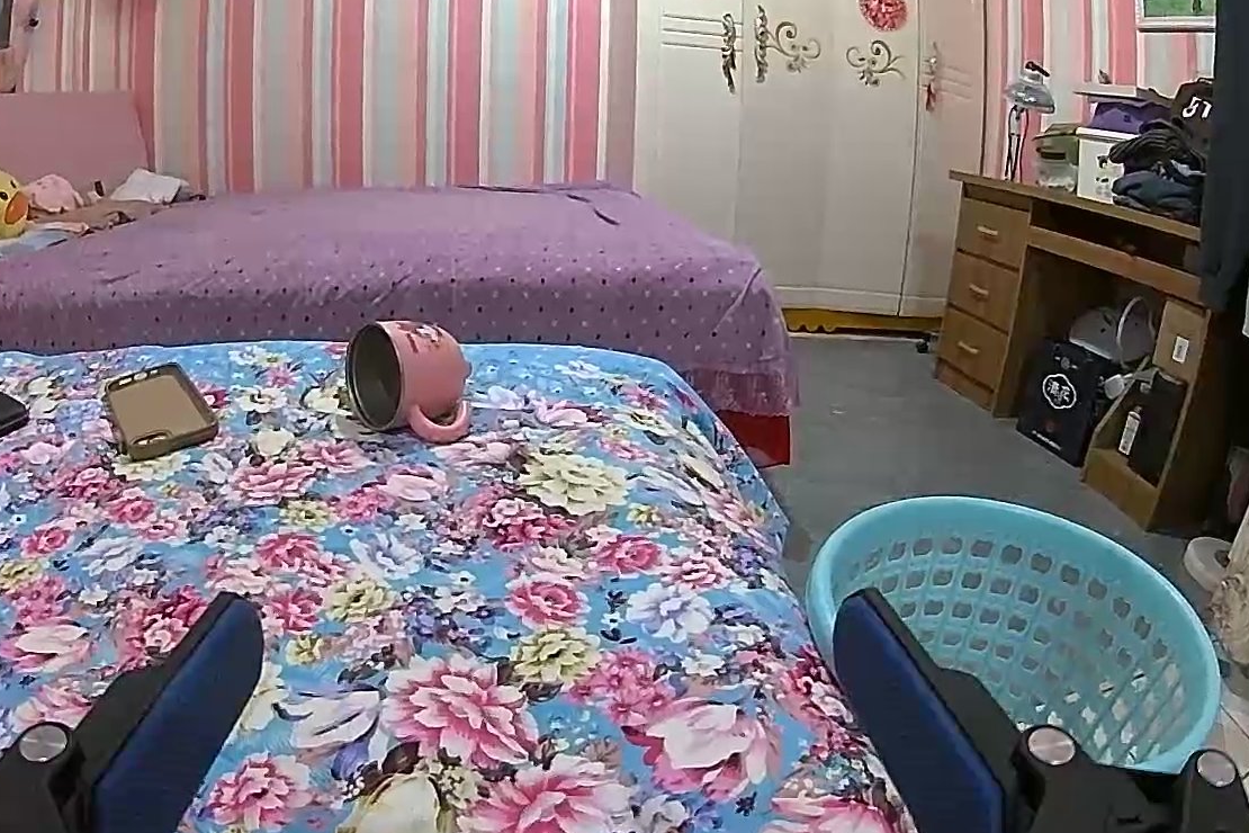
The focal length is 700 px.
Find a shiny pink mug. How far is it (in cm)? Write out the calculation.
Position in the image: (406, 372)
Edge pixels: (405, 424), (410, 323)
Apparent size = √((410 − 405)² + (424 − 323)²) = 101 px
Real size ≈ 7.1 cm
Distance from the camera = focal length × real size / apparent size = 700 × 7.1 / 101 = 49.2 cm
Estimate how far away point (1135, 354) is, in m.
1.401
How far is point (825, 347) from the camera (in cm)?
248.1
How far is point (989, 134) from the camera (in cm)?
240.0
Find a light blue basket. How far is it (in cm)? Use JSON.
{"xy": [1076, 635], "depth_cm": 33.8}
